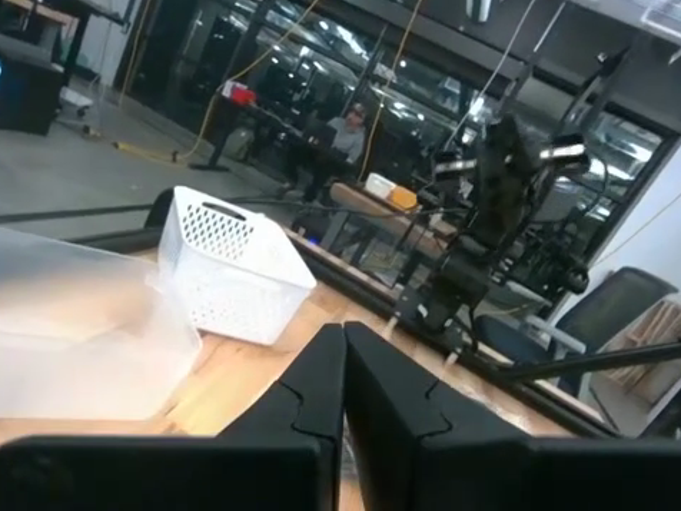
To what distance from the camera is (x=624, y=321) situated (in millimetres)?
2262

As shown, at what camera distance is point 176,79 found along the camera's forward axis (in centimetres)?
462.5

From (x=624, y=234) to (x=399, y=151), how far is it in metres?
2.182

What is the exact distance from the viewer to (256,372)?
1.465ft

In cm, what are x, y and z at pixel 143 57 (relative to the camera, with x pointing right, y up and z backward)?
(-201.6, 202.3, -460.5)

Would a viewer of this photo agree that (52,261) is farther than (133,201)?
No

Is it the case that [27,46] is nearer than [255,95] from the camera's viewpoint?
Yes

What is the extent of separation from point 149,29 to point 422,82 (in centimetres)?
277.0

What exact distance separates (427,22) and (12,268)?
462.3 centimetres

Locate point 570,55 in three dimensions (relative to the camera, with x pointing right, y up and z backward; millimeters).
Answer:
(2042, 1790, -4299)

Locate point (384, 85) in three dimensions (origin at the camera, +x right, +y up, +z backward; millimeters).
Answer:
(402, 1604, -4426)

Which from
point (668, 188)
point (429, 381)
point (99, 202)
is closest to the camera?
point (429, 381)

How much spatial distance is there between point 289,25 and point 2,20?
2.366m

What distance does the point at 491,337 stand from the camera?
94.05 inches

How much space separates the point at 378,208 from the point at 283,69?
2.834 meters

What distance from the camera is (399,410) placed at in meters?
0.066

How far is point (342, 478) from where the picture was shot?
14.57 inches

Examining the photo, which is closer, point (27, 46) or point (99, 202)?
point (99, 202)

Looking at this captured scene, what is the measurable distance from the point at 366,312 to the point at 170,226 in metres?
0.380

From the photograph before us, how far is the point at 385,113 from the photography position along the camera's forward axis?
4459 mm

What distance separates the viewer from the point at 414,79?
14.457 ft

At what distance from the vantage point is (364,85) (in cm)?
444.3

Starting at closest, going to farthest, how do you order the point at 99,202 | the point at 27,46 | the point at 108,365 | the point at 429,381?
the point at 429,381 → the point at 108,365 → the point at 99,202 → the point at 27,46
